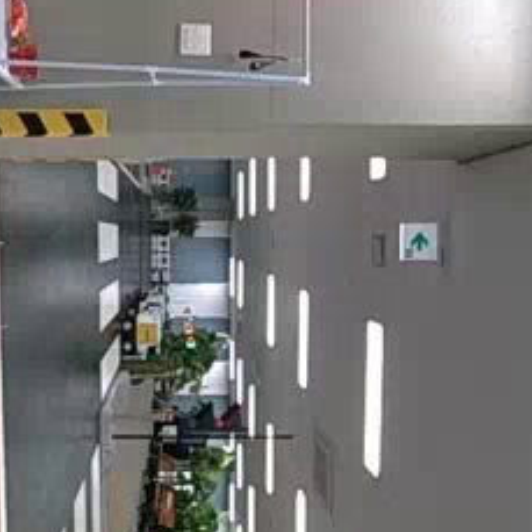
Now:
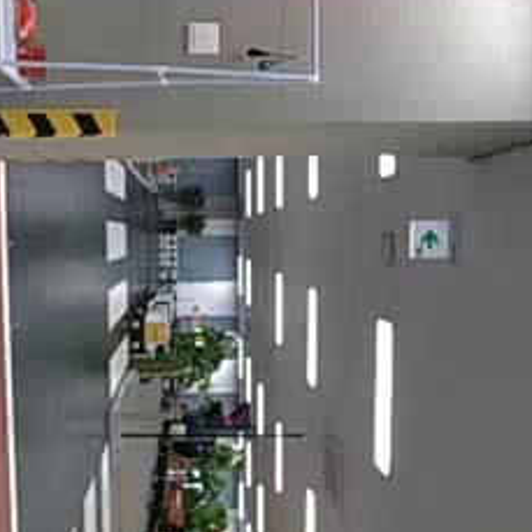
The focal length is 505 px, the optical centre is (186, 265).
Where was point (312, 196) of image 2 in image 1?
[303, 198]
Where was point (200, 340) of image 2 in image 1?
[192, 341]
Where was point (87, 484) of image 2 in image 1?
[78, 484]
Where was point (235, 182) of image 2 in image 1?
[227, 183]
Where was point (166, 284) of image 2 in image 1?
[157, 285]
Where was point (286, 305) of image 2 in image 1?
[278, 307]
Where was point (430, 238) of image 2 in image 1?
[420, 240]
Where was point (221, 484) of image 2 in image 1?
[212, 485]
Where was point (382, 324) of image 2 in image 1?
[372, 325]
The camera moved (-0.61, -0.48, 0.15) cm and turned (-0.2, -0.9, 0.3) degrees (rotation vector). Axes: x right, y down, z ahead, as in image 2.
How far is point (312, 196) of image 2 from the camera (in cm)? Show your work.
Match in image 1: (303, 198)
Lens distortion: small
Without the rotation = (303, 198) rotated by (0.2, 0.9, -0.3) degrees = (311, 195)
Shift in x = 311 - 312 = -1 px, too small to triangulate
Depth by eye: about 652.2 cm
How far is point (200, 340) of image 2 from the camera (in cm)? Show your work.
Match in image 1: (192, 341)
Lens distortion: small
Without the rotation = (192, 341) rotated by (0.2, 0.9, -0.3) degrees = (200, 339)
Shift in y = 339 - 340 = -1 px, too small to triangulate
Depth by eye: about 957.3 cm
